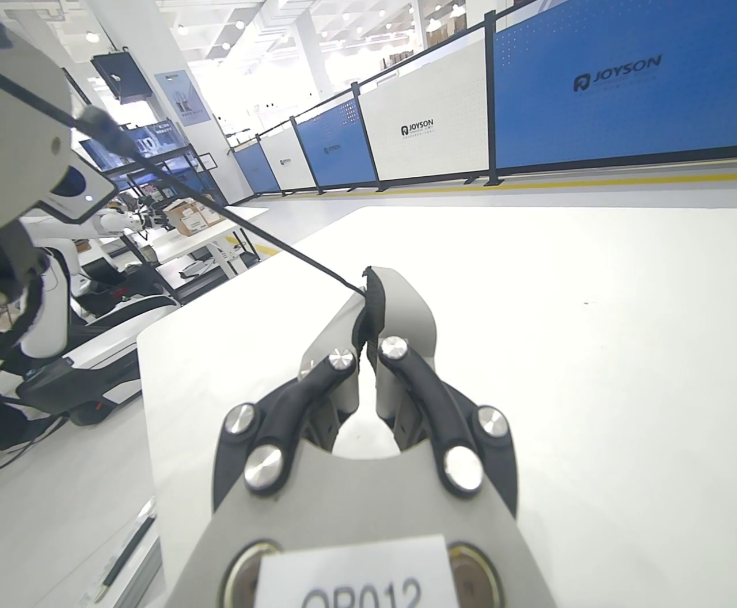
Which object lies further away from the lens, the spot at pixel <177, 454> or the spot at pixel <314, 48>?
the spot at pixel <314, 48>

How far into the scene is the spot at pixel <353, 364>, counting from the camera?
8.1 cm

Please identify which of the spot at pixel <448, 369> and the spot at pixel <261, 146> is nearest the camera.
the spot at pixel <448, 369>

